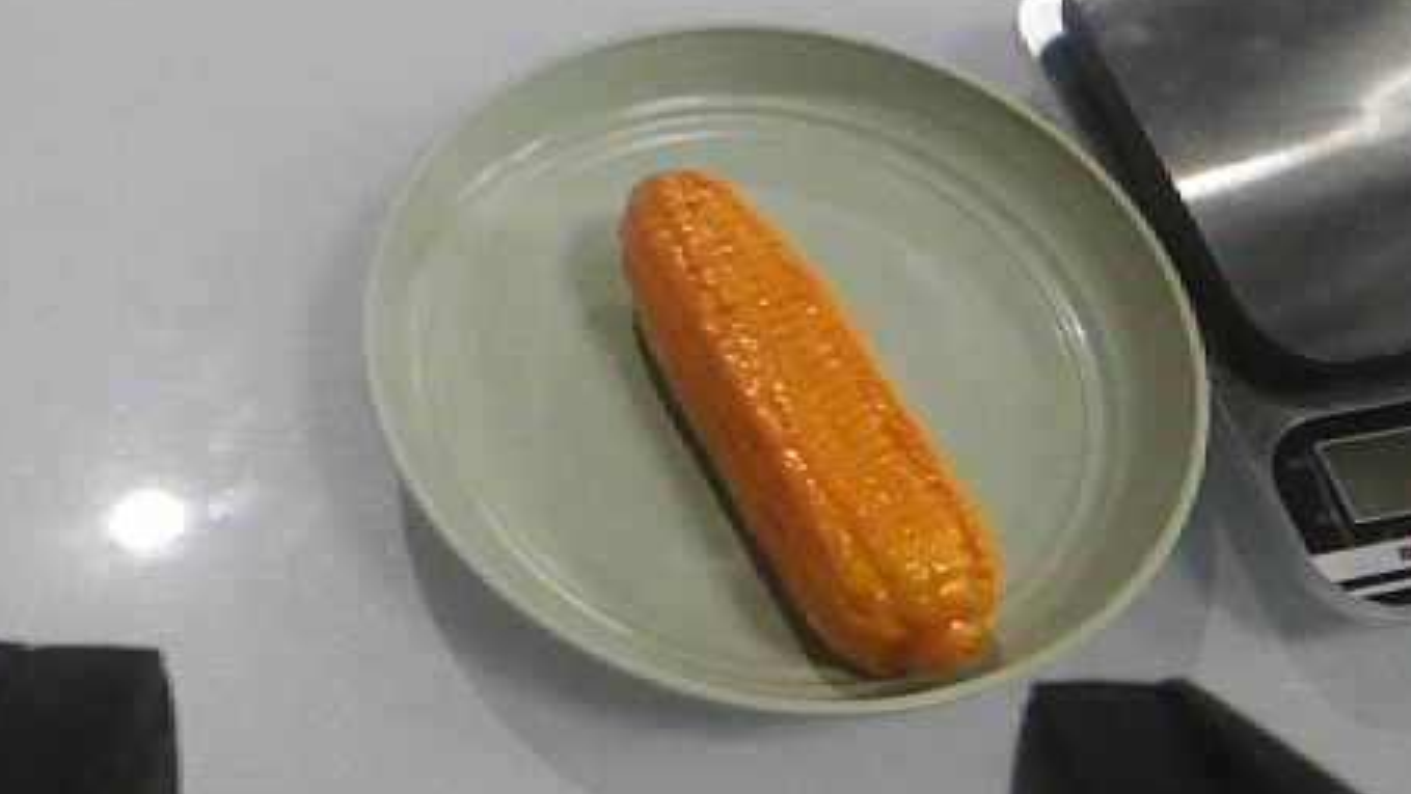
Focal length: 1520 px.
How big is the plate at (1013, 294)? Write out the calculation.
Actual size ≈ 19.4 cm
Opposite edges: (369, 370), (1203, 370)
Size in pixels = 1203 - 369 = 834 px
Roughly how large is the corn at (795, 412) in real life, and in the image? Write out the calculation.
Actual size ≈ 13.4 cm
Opposite edges: (651, 175), (947, 662)
Size in pixels = √((947 - 651)² + (662 - 175)²) = 570 px
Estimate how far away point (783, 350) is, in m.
0.34
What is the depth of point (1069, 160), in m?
0.39
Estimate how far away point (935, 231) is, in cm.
40.6
